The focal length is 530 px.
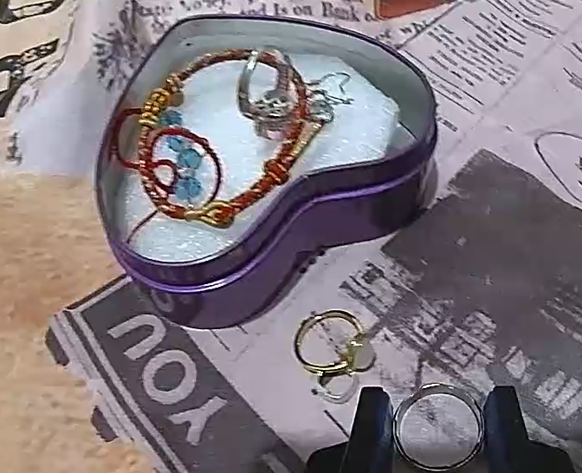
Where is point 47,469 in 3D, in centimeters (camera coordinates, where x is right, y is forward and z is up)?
(-6.5, 11.5, -5.4)

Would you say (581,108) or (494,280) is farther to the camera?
(581,108)

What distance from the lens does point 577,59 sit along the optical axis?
0.615ft

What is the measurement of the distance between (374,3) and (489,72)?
0.07 m

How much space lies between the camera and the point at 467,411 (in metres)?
0.12

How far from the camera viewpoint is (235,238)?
0.13 meters

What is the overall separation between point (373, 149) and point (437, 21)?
10.0 centimetres

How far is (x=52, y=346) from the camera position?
0.14 m

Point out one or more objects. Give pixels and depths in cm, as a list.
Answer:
- heart tin (354, 198): 14.3 cm

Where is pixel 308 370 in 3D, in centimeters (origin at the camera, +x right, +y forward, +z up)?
(0.4, 13.6, -3.4)

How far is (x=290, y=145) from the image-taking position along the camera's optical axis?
142mm

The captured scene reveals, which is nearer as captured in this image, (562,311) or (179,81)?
(562,311)

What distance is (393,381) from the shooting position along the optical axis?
0.423 ft

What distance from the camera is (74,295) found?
0.500ft

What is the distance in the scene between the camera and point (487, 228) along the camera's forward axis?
152 mm

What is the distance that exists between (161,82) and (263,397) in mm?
104

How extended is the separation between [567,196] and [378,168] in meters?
0.07

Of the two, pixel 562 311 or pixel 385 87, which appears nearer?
pixel 562 311
